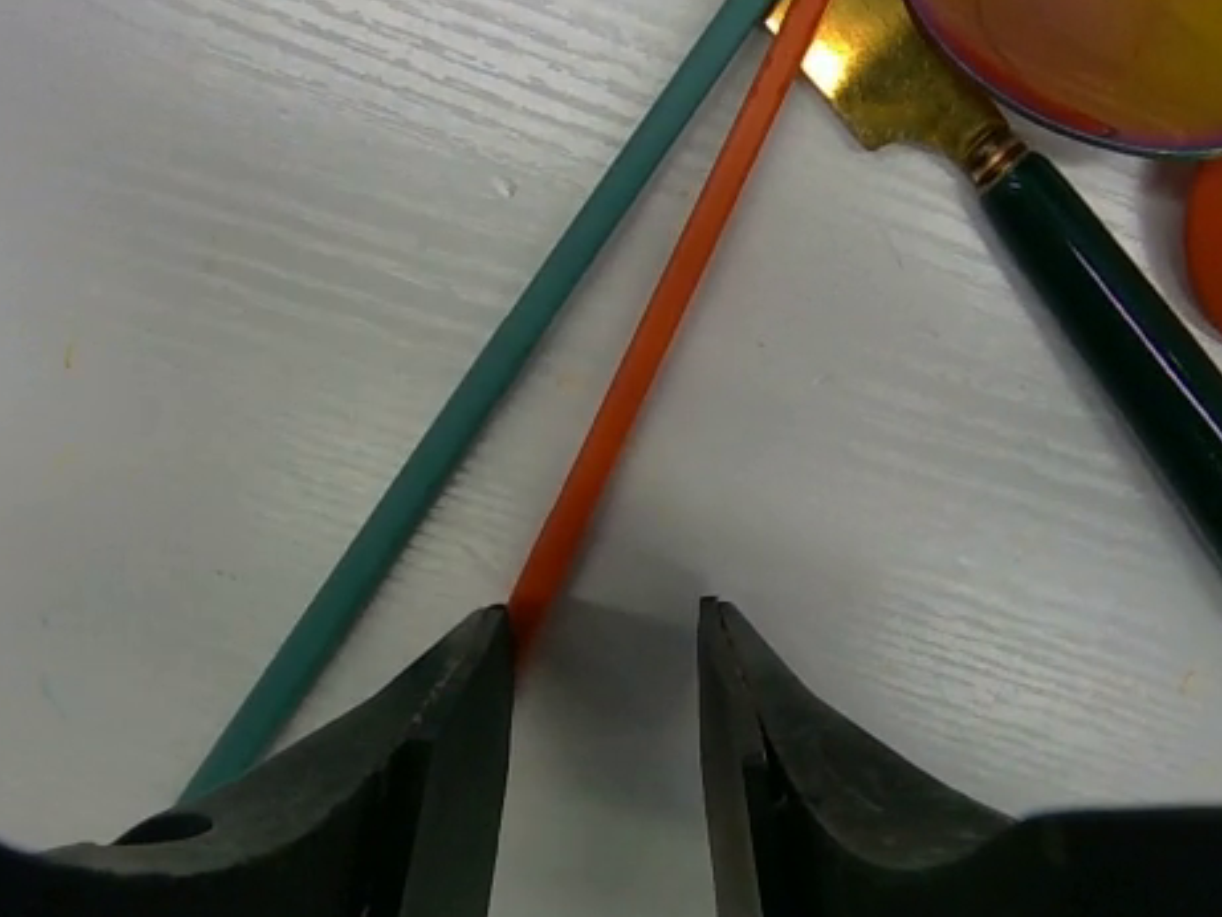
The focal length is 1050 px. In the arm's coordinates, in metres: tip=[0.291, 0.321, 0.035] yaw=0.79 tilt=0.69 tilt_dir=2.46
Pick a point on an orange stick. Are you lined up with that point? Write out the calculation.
Orange stick: at (677, 300)
Going straight down, the gripper lands at: (608, 617)
Gap right in the image ~ 0.011 m
Gap up in the image ~ 0.046 m
Image right, in the arm's axes = (cos(yaw), sin(yaw)) = (cos(0.79), sin(0.79)) = (0.704, 0.710)
Image up, in the arm's axes = (-sin(yaw), cos(yaw)) = (-0.710, 0.704)
Move = gap right * image right + gap up * image up = 0.011 * (0.704, 0.710) + 0.046 * (-0.710, 0.704) = (-0.025, 0.040) m
New position = tip + move = (0.291, 0.321) + (-0.025, 0.040) = (0.266, 0.361) m
Distance to move = sqrt((-0.025)**2 + 0.040**2) = 0.047 m
Lined up (within 0.02 m)? 0.047 >= 0.02, so no
